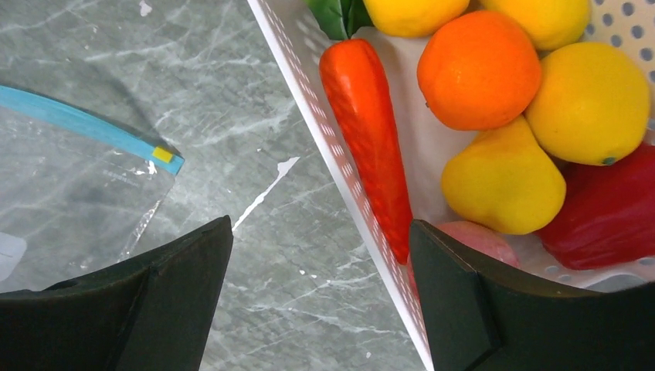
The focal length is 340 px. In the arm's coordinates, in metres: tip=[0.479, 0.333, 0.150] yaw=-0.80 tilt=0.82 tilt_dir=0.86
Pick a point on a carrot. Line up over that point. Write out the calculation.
Carrot: pixel (353, 77)
Where the gripper would land: (343, 197)
Gap right in the picture ≈ 0.011 m
Gap up in the picture ≈ 0.084 m
Picture right, in the arm's axes = (cos(yaw), sin(yaw)) = (cos(-0.80), sin(-0.80)) = (0.697, -0.717)
Picture up, in the arm's axes = (-sin(yaw), cos(yaw)) = (0.717, 0.697)
Move = gap right × picture right + gap up × picture up = 0.011 × (0.697, -0.717) + 0.084 × (0.717, 0.697) = (0.068, 0.051) m
Target = tip + move = (0.479, 0.333) + (0.068, 0.051) = (0.547, 0.384) m
Length of the move = √(0.068² + 0.051²) = 0.085 m
Already lined up (within 0.02 m)? 0.085 ≥ 0.02, so no
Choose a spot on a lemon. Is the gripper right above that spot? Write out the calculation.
Lemon: pixel (588, 111)
Where the gripper would land: (343, 197)
Gap right in the picture ≈ 0.151 m
Gap up in the picture ≈ 0.058 m
Picture right, in the arm's axes = (cos(yaw), sin(yaw)) = (cos(-0.80), sin(-0.80)) = (0.697, -0.717)
Picture up, in the arm's axes = (-sin(yaw), cos(yaw)) = (0.717, 0.697)
Move = gap right × picture right + gap up × picture up = 0.151 × (0.697, -0.717) + 0.058 × (0.717, 0.697) = (0.147, -0.068) m
Target = tip + move = (0.479, 0.333) + (0.147, -0.068) = (0.626, 0.265) m
Length of the move = √(0.147² + (-0.068)²) = 0.162 m
Lined up (within 0.02 m)? 0.162 ≥ 0.02, so no
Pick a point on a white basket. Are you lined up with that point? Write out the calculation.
White basket: pixel (622, 26)
Where the gripper would land: (343, 197)
Gap right in the picture ≈ 0.179 m
Gap up in the picture ≈ 0.112 m
Picture right, in the arm's axes = (cos(yaw), sin(yaw)) = (cos(-0.80), sin(-0.80)) = (0.697, -0.717)
Picture up, in the arm's axes = (-sin(yaw), cos(yaw)) = (0.717, 0.697)
Move = gap right × picture right + gap up × picture up = 0.179 × (0.697, -0.717) + 0.112 × (0.717, 0.697) = (0.205, -0.050) m
Target = tip + move = (0.479, 0.333) + (0.205, -0.050) = (0.684, 0.283) m
Length of the move = √(0.205² + (-0.050)²) = 0.211 m
Lined up (within 0.02 m)? 0.211 ≥ 0.02, so no
